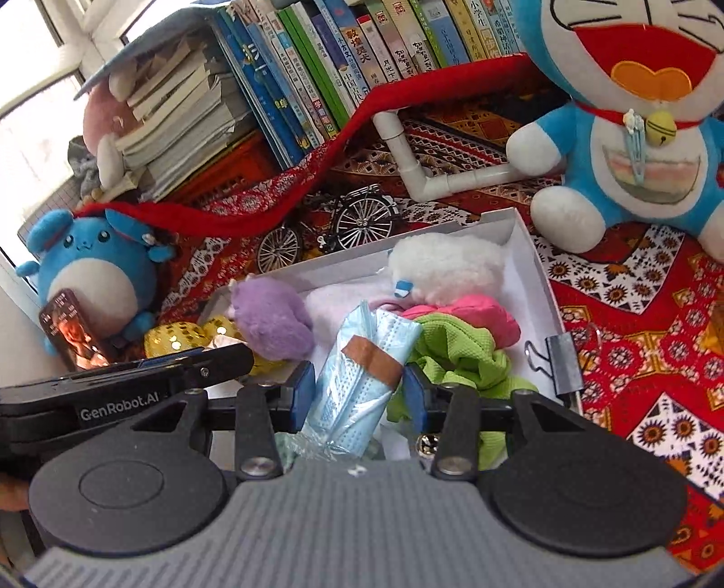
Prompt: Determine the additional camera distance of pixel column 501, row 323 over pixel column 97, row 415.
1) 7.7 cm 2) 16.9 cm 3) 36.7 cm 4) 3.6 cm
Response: 1)

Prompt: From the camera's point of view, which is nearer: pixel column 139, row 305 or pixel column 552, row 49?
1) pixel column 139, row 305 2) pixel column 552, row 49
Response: 2)

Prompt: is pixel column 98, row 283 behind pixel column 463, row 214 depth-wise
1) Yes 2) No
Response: 1)

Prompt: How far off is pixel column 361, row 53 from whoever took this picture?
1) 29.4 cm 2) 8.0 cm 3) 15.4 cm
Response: 1)

